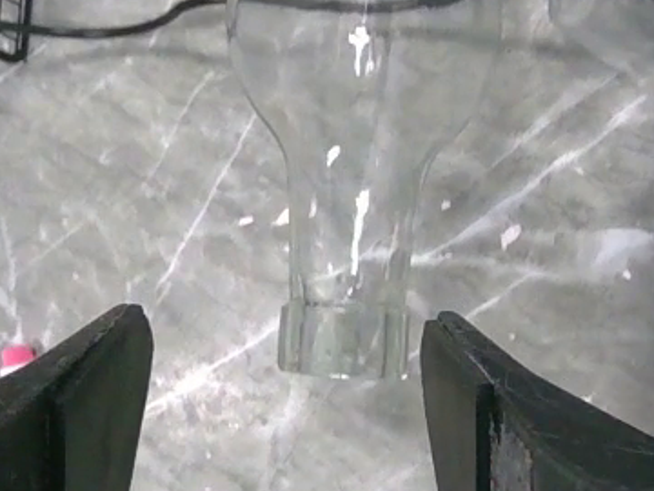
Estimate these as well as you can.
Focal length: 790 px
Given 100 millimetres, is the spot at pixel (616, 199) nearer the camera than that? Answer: No
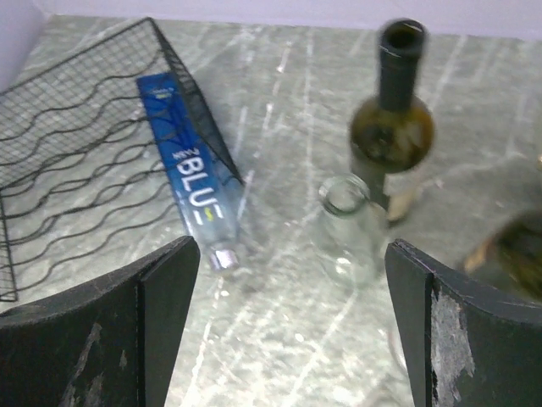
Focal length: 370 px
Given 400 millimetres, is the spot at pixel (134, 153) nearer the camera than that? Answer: No
